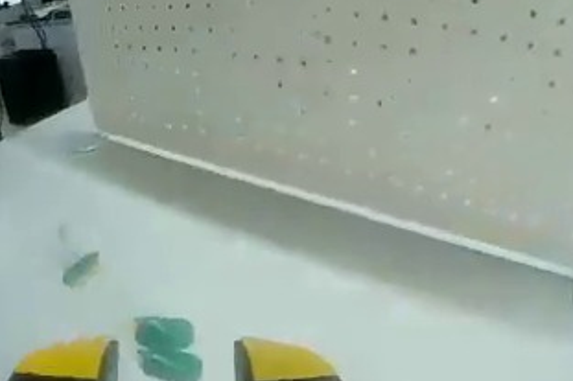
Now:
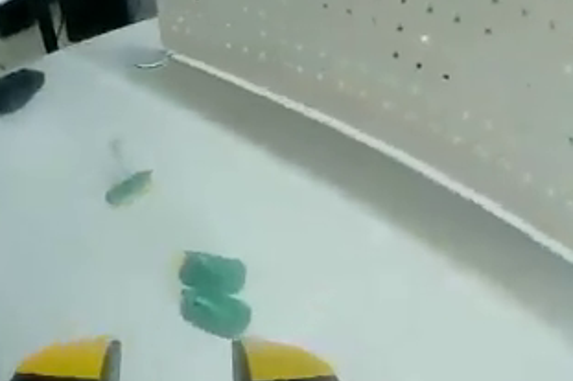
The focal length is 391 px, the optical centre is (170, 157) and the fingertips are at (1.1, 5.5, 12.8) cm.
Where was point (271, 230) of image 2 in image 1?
[212, 289]
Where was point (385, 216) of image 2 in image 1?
[320, 260]
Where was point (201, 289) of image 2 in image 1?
[155, 348]
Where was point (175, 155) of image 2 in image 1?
[120, 233]
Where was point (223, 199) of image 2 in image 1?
[166, 268]
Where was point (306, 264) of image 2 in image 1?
[246, 313]
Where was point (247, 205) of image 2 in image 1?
[188, 269]
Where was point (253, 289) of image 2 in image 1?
[201, 343]
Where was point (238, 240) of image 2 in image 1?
[184, 301]
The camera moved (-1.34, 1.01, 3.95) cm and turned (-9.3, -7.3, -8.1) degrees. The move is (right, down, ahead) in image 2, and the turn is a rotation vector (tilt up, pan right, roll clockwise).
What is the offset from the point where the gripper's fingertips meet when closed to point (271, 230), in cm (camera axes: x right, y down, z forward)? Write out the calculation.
Same point in image 1: (212, 289)
Lens distortion: too large to triangulate
Depth by eye ≈ 28.7 cm
Right of the camera ≈ 7.7 cm
Down from the camera ≈ 5.6 cm
Offset = (right, down, depth) - fingertips = (7.7, 5.6, 28.7) - (1.1, 5.5, 12.8) = (6.6, 0.1, 15.9) cm
If I closed now, would that point be between the fingertips? no
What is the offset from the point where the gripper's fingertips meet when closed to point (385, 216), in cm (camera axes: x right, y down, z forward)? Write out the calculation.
Same point in image 1: (320, 260)
Lens distortion: too large to triangulate
Depth by eye ≈ 28.3 cm
Right of the camera ≈ 17.7 cm
Down from the camera ≈ 4.8 cm
Offset = (right, down, depth) - fingertips = (17.7, 4.8, 28.3) - (1.1, 5.5, 12.8) = (16.6, -0.7, 15.5) cm
If I closed now, would that point be between the fingertips? no
